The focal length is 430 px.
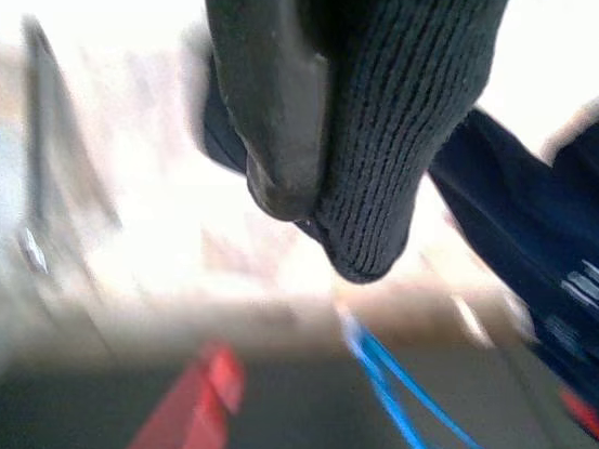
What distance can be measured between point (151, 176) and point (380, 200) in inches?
36.19

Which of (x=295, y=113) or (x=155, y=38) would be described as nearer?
(x=295, y=113)

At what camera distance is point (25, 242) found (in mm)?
620

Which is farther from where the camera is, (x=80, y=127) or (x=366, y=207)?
(x=80, y=127)

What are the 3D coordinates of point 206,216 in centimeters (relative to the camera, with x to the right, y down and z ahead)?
(-21.5, -1.7, 100.8)

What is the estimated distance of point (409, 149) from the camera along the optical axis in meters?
0.06

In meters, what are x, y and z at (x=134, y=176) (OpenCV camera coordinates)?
(-0.344, -0.099, 0.917)

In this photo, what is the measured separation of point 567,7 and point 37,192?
0.97 metres

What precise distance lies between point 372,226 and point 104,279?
3.775 ft

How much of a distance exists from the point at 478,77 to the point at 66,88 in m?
0.88

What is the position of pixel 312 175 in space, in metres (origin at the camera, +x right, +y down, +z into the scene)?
(0.002, -0.008, 0.070)

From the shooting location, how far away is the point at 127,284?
1.12 meters

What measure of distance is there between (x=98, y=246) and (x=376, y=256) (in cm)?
106.2

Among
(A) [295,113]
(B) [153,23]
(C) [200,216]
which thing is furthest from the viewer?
(C) [200,216]

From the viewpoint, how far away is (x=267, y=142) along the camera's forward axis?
0.218ft

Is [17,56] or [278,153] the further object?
[17,56]

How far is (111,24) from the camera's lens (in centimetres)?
73.3

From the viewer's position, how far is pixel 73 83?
78.5 centimetres

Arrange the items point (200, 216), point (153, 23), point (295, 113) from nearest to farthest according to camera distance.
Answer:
point (295, 113) → point (153, 23) → point (200, 216)

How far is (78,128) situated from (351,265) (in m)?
0.89

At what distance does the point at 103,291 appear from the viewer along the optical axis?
112.3cm

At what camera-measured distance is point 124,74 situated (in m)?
0.79

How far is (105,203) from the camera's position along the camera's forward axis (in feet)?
3.11
